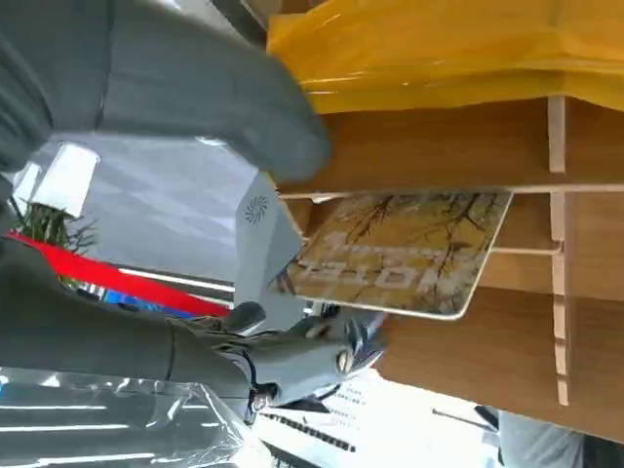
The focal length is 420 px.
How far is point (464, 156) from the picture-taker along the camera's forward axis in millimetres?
130

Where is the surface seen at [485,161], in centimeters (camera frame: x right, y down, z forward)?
(5.1, -2.1, 12.6)

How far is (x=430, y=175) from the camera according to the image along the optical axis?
0.134 m

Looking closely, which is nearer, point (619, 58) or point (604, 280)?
point (619, 58)

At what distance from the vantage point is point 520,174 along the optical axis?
0.119 m

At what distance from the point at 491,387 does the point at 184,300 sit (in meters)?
0.919

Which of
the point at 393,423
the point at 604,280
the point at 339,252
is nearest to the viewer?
the point at 339,252

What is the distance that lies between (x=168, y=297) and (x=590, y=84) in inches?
39.20

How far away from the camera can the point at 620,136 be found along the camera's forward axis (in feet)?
0.360

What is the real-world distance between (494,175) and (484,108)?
25mm

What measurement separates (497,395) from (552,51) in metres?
0.168

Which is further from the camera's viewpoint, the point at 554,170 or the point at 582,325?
the point at 582,325

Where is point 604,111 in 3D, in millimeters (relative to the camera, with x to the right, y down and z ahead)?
(78, -33, 115)

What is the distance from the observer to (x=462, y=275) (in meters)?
0.096

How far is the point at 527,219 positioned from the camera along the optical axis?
5.39 inches

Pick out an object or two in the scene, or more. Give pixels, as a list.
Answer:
- card (401, 253)

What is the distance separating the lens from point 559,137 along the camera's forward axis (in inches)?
4.22

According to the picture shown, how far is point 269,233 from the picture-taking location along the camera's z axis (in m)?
1.199
